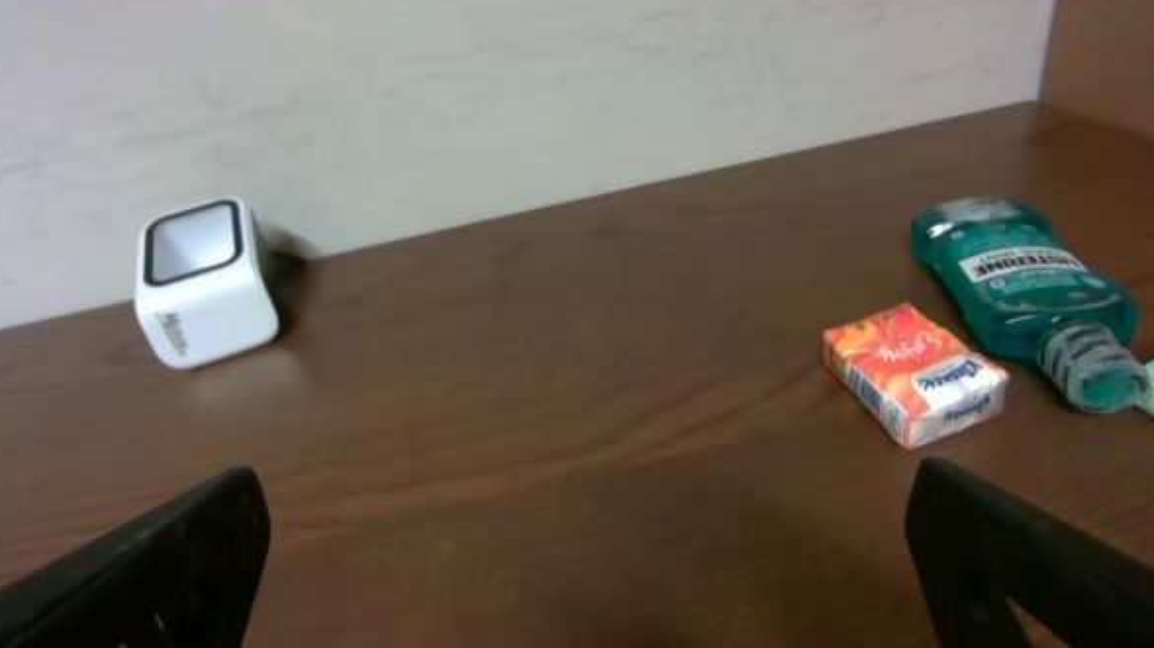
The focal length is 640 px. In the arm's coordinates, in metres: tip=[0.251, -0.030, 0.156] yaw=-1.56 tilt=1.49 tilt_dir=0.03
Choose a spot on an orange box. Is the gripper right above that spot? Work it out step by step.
Orange box: pixel (917, 374)
Where the gripper would land: below the image
Gap right in the image ≈ 0.137 m
Gap up in the image ≈ 0.180 m
Image right, in the arm's axes = (cos(yaw), sin(yaw)) = (cos(-1.56), sin(-1.56)) = (0.011, -1.000)
Image up, in the arm's axes = (-sin(yaw), cos(yaw)) = (1.000, 0.011)
Move = gap right × image right + gap up × image up = 0.137 × (0.011, -1.000) + 0.180 × (1.000, 0.011) = (0.182, -0.135) m
Goal = tip + move = (0.251, -0.030) + (0.182, -0.135) = (0.433, -0.165) m
Distance to move = √(0.182² + (-0.135)²) = 0.227 m
Lined up (within 0.02 m)? 0.227 ≥ 0.02, so no
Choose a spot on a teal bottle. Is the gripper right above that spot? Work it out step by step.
Teal bottle: pixel (1031, 296)
Where the gripper would land: below the image
Gap right in the image ≈ 0.211 m
Gap up in the image ≈ 0.218 m
Image right, in the arm's axes = (cos(yaw), sin(yaw)) = (cos(-1.56), sin(-1.56)) = (0.011, -1.000)
Image up, in the arm's axes = (-sin(yaw), cos(yaw)) = (1.000, 0.011)
Move = gap right × image right + gap up × image up = 0.211 × (0.011, -1.000) + 0.218 × (1.000, 0.011) = (0.220, -0.209) m
Goal = tip + move = (0.251, -0.030) + (0.220, -0.209) = (0.471, -0.239) m
Distance to move = √(0.220² + (-0.209)²) = 0.303 m
Lined up (within 0.02 m)? 0.303 ≥ 0.02, so no
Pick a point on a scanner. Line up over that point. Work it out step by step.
Scanner: pixel (204, 284)
Where the gripper would land: below the image
Gap right in the image ≈ -0.284 m
Gap up in the image ≈ 0.320 m
Image right, in the arm's axes = (cos(yaw), sin(yaw)) = (cos(-1.56), sin(-1.56)) = (0.011, -1.000)
Image up, in the arm's axes = (-sin(yaw), cos(yaw)) = (1.000, 0.011)
Move = gap right × image right + gap up × image up = -0.284 × (0.011, -1.000) + 0.320 × (1.000, 0.011) = (0.317, 0.288) m
Goal = tip + move = (0.251, -0.030) + (0.317, 0.288) = (0.568, 0.258) m
Distance to move = √(0.317² + 0.288²) = 0.428 m
Already lined up (within 0.02 m)? 0.428 ≥ 0.02, so no
